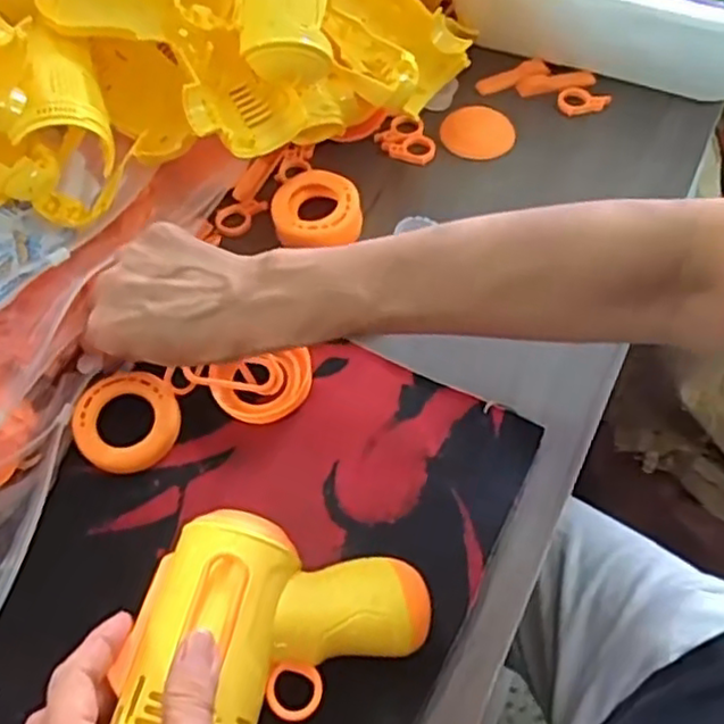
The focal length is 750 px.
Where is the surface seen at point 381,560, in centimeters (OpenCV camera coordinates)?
(0.9, 9.5, 36.7)

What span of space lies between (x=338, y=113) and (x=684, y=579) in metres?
0.405

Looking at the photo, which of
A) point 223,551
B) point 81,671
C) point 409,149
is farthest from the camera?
point 409,149

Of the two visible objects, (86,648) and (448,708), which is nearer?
(86,648)

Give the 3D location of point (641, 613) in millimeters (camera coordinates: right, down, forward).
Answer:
(188, 169, 525)

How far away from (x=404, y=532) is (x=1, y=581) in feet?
0.678

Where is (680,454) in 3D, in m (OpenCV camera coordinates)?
(0.291, 0.083, 0.707)

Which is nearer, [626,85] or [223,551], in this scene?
[223,551]

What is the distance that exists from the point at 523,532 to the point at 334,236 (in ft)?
0.692

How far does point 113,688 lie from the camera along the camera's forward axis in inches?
12.75

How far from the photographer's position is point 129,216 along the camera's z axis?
474mm

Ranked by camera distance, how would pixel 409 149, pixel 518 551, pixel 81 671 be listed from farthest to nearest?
pixel 409 149 > pixel 518 551 > pixel 81 671

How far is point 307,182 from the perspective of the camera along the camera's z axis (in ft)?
1.637

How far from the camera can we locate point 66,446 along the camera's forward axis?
1.358 ft

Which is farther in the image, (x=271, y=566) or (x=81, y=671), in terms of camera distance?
(x=271, y=566)

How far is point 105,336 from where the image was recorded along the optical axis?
38.5cm

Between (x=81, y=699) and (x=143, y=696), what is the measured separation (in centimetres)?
2.9

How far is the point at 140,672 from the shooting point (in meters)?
0.317

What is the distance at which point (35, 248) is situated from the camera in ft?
1.384

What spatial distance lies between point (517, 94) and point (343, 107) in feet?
0.516

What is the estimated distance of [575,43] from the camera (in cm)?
55.9

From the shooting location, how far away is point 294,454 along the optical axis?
421 millimetres

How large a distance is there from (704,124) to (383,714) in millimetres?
462
